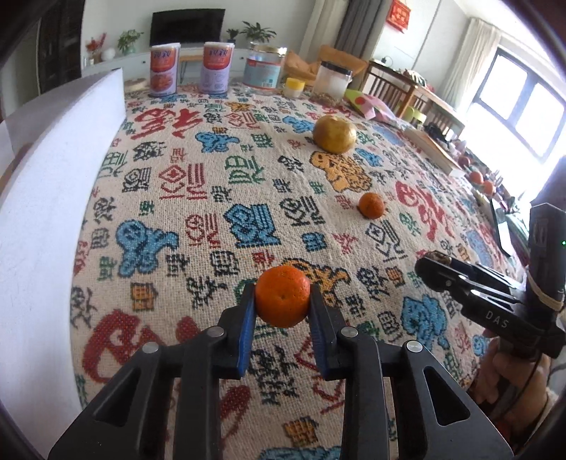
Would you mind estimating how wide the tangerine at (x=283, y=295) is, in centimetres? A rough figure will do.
3 cm
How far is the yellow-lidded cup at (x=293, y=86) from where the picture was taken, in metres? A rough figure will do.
0.44 m
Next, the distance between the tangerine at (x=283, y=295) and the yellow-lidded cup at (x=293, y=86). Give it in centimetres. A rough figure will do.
51 cm
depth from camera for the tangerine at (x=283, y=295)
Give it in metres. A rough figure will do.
0.10 m
